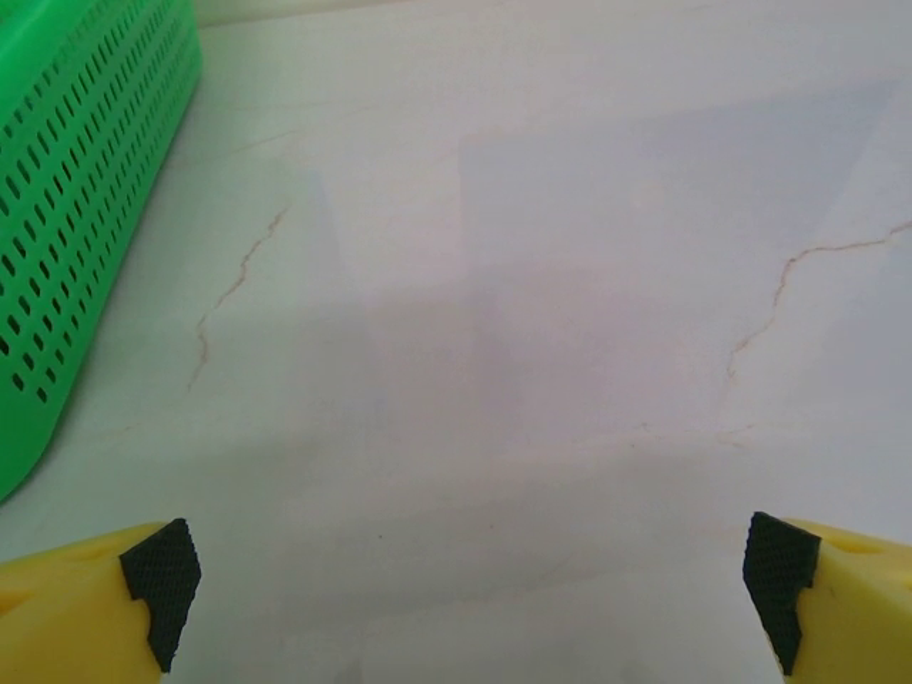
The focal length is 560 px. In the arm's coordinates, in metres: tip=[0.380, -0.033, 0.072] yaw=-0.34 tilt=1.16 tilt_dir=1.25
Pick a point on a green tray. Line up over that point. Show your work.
Green tray: pixel (100, 74)
Going straight down, the gripper lands at: (478, 633)
Error right in the image: about -0.127 m
Error up in the image: about 0.167 m
Image right, in the arm's axes = (cos(yaw), sin(yaw)) = (cos(-0.34), sin(-0.34)) = (0.943, -0.333)
Image up, in the arm's axes = (-sin(yaw), cos(yaw)) = (0.333, 0.943)
Move = error right * image right + error up * image up = -0.127 * (0.943, -0.333) + 0.167 * (0.333, 0.943) = (-0.064, 0.200) m
New position = tip + move = (0.380, -0.033) + (-0.064, 0.200) = (0.316, 0.167) m
Distance to move = sqrt((-0.064)^2 + 0.200^2) = 0.210 m
Lined up to begin with (within 0.02 m)? 0.210 >= 0.02, so no
